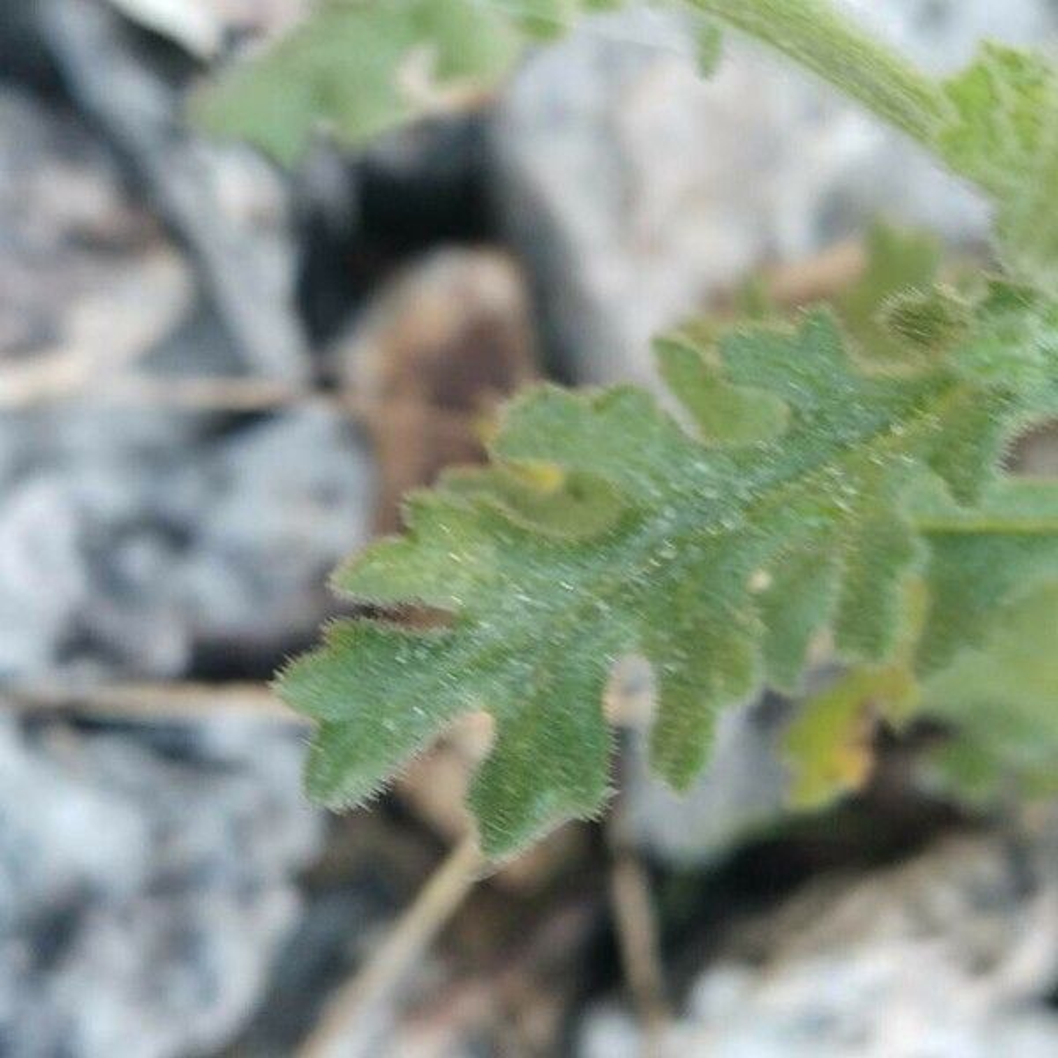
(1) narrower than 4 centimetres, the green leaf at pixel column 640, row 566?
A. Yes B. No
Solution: A. Yes
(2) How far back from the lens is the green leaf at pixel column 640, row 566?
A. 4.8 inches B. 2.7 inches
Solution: A. 4.8 inches
